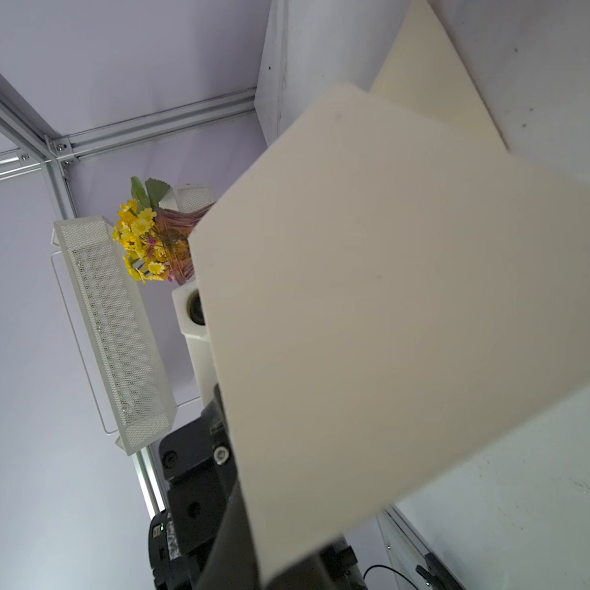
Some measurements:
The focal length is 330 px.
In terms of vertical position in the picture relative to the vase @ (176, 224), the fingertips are further down.
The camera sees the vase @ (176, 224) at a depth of 16 inches.
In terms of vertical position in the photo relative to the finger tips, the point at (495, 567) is further down.
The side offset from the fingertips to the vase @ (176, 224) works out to 4 inches left.
